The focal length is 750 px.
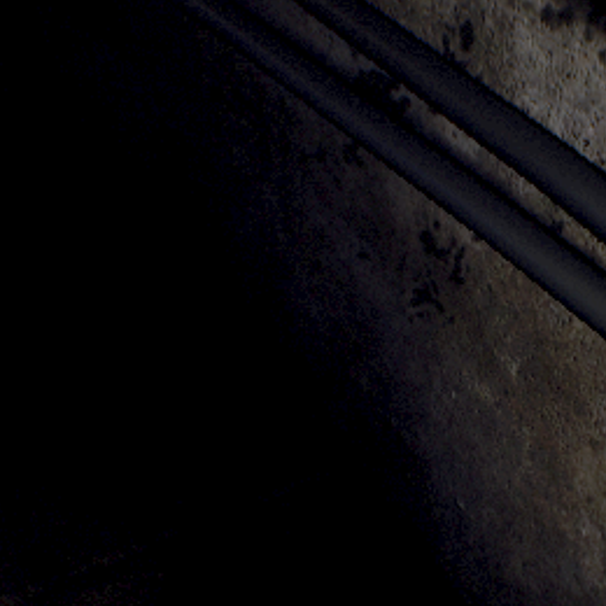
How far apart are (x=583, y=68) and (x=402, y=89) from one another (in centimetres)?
43

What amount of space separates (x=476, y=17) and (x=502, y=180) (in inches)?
9.3

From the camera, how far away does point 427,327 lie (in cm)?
150

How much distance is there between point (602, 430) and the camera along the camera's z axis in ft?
3.61

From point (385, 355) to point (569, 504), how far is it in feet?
1.94

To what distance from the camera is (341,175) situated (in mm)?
1584

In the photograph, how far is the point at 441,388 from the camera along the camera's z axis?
1.51m

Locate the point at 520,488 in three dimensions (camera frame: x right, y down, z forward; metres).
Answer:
(0.42, 0.35, 1.35)

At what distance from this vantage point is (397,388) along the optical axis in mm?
1685

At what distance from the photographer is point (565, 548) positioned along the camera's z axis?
127cm

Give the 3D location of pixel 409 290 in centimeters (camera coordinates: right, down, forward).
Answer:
(23, -2, 152)

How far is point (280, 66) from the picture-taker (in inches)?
51.1

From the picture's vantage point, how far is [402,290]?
155cm

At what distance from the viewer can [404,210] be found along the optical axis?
4.79ft

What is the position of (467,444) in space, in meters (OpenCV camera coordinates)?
(0.34, 0.29, 1.48)
